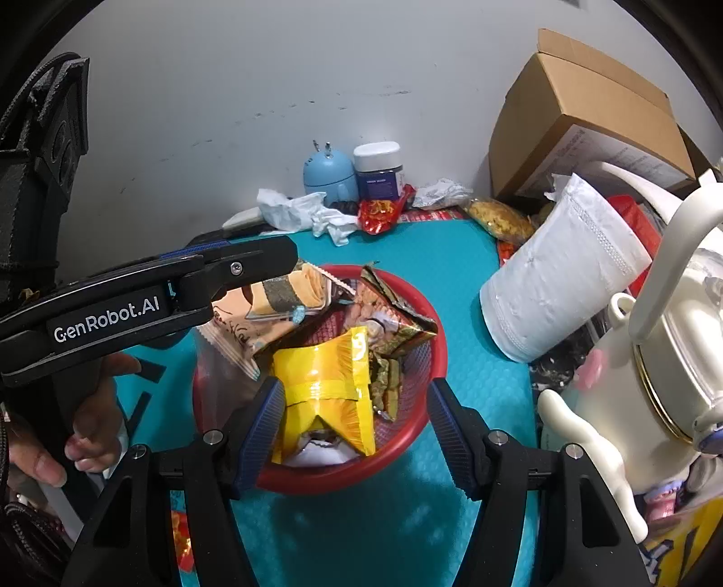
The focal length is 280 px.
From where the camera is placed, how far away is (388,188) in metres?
0.377

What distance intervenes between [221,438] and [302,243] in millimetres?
337

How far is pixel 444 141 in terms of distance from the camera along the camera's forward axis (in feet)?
1.183

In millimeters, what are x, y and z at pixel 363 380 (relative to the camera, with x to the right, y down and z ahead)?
(3, 39, 146)

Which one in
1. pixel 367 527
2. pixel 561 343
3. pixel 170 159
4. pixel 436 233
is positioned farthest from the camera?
pixel 170 159

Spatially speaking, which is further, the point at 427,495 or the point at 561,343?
the point at 561,343

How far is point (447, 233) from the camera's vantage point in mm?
326

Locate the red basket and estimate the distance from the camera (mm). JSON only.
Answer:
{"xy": [433, 361], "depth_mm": 157}

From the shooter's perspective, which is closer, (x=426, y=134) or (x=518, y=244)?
(x=518, y=244)

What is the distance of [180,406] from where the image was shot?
0.228 metres

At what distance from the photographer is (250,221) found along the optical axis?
0.449m

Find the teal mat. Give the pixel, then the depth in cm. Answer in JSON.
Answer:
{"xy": [406, 257], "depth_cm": 31.0}

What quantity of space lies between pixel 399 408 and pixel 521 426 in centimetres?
8.9

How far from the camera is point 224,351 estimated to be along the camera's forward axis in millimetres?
145

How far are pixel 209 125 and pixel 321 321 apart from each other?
461mm

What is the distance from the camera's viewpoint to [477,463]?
65 millimetres

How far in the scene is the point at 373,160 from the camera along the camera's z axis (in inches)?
13.81

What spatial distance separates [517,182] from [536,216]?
0.053 metres

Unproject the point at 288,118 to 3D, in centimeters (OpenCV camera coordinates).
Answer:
(-11.1, -30.8, 36.7)
